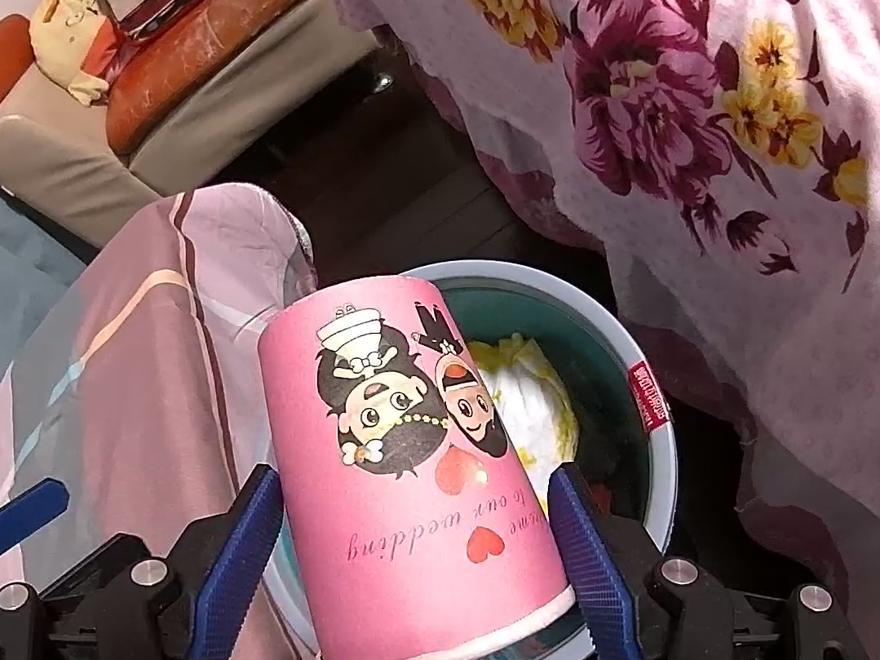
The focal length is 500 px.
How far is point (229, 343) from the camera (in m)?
0.369
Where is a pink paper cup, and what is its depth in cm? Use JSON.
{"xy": [409, 475], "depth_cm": 9.4}
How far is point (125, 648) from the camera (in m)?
0.053
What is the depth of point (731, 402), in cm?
34.1
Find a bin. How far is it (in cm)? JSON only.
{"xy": [665, 458], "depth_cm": 19.4}
